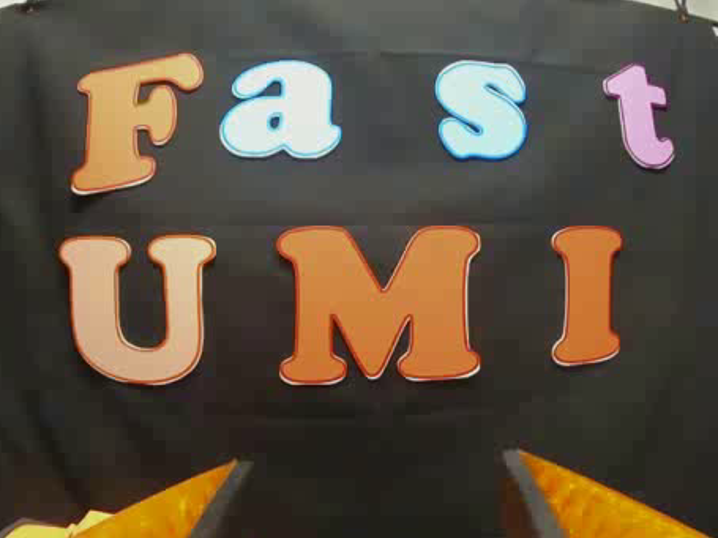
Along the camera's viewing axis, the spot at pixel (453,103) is 1.008 metres out.
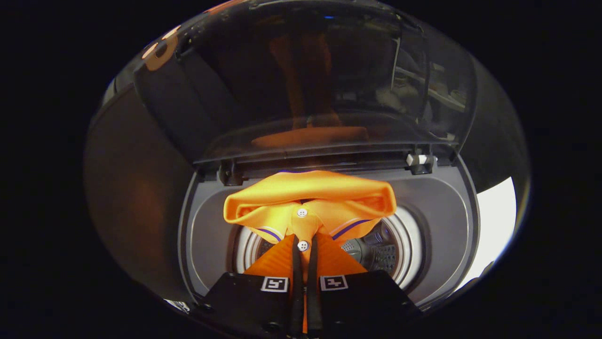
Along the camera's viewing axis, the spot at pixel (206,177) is 0.181 metres out.
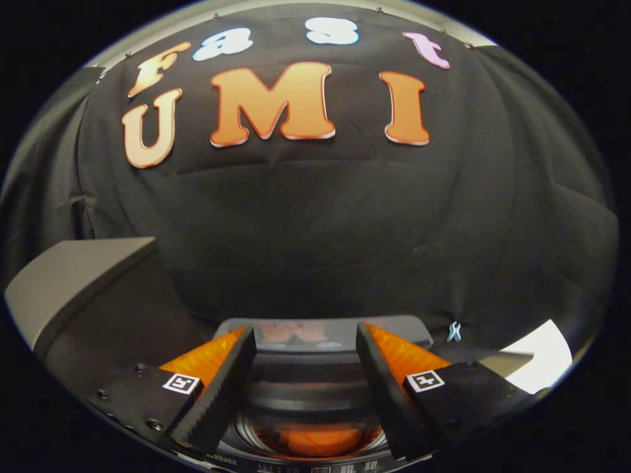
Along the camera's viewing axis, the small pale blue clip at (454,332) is 0.962 metres out.
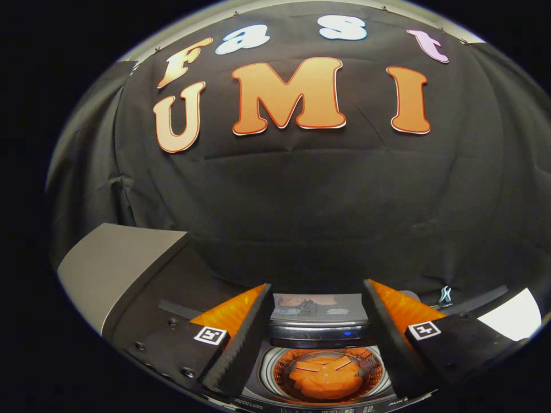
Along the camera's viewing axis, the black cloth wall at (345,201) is 0.636 metres out.
